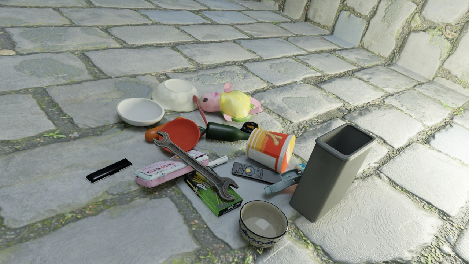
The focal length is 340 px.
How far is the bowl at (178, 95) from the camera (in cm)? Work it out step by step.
Endpoints: (151, 95), (199, 95)
Physical size ≈ 17.8 cm
Size in pixels = 199 − 151 = 48 px
Depth = focal length × physical size / size in pixels = 340 × 17.8 / 48 = 126.1 cm
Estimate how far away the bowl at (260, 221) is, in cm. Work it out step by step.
Endpoints: (239, 224), (288, 224)
Physical size ≈ 11.7 cm
Size in pixels = 288 − 239 = 49 px
Depth = focal length × physical size / size in pixels = 340 × 11.7 / 49 = 81.2 cm
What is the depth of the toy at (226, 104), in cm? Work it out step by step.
Endpoints: (198, 103), (262, 111)
Physical size ≈ 23.9 cm
Size in pixels = √((262 − 198)² + (111 − 103)²) = 64 px
Depth = focal length × physical size / size in pixels = 340 × 23.9 / 64 = 127.0 cm
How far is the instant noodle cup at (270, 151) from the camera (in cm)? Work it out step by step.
Endpoints: (247, 143), (292, 154)
Physical size ≈ 14.2 cm
Size in pixels = √((292 − 247)² + (154 − 143)²) = 46 px
Depth = focal length × physical size / size in pixels = 340 × 14.2 / 46 = 105.0 cm
